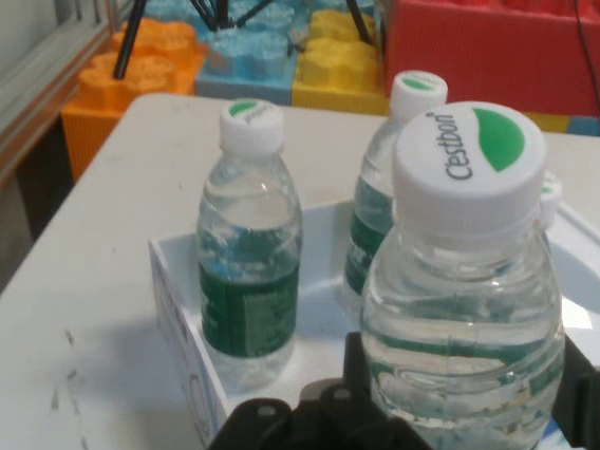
The true width of the boxed bottle at <247, 254> is 2 in.
The distance separating the held bottle at <465, 306> and the boxed bottle at <247, 254> is roughly 9 in.
